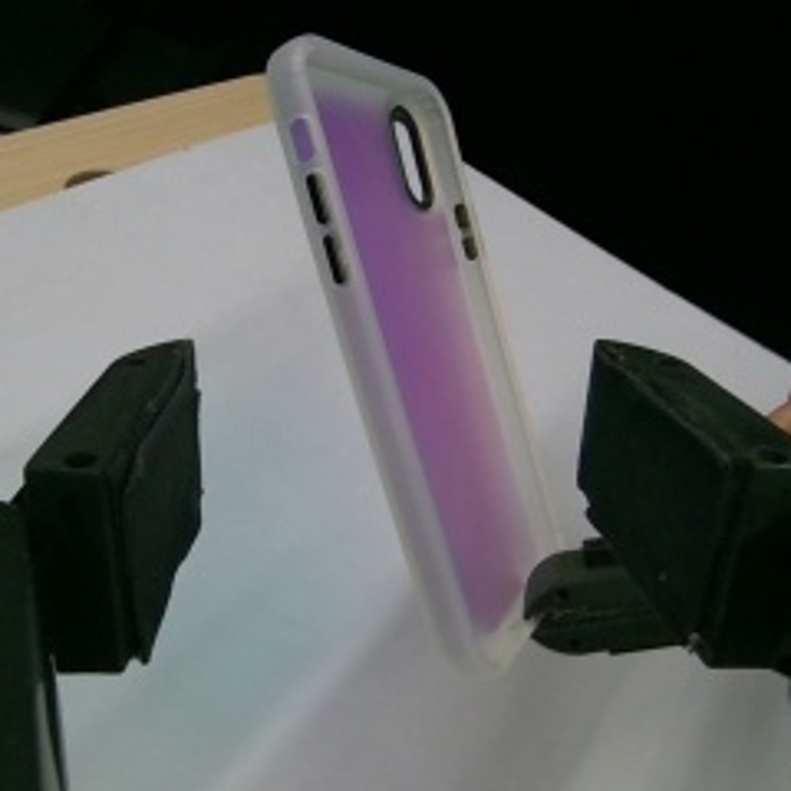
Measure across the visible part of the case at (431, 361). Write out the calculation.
Actual size ≈ 15.4 cm
Edge pixels: (342, 49), (514, 651)
Apparent size = √((514 - 342)² + (651 - 49)²) = 626 px
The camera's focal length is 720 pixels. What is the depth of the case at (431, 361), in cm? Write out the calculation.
Distance from the camera = focal length × actual size / apparent size = 720 × 15.4 / 626 = 17.7 cm
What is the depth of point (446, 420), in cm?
17.9
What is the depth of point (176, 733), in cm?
24.5
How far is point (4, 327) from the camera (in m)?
0.346
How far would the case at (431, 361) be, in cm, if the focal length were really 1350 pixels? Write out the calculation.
Distance from the camera = focal length × actual size / apparent size = 1350 × 15.4 / 626 = 33.2 cm
